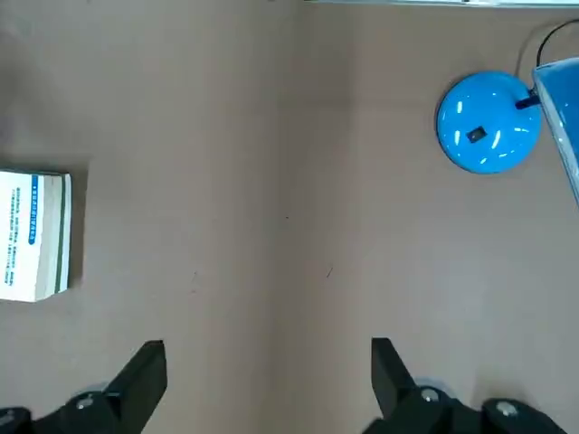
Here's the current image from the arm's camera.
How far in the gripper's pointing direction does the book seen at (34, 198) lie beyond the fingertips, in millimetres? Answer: approximately 302 mm
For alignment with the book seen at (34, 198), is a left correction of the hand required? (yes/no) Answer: yes
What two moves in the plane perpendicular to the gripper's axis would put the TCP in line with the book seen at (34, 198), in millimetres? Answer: left: 326 mm and up: 46 mm
